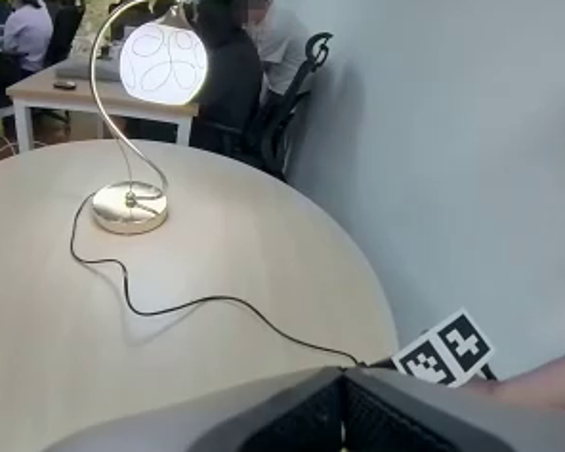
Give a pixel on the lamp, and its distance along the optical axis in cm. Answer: 163,61, 36.4 cm
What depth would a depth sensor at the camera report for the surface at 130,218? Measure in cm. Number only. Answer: 52.5
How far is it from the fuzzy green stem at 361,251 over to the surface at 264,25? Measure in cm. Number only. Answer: No fuzzy green stem in this image.
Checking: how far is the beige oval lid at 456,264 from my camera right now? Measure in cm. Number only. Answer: Not found.
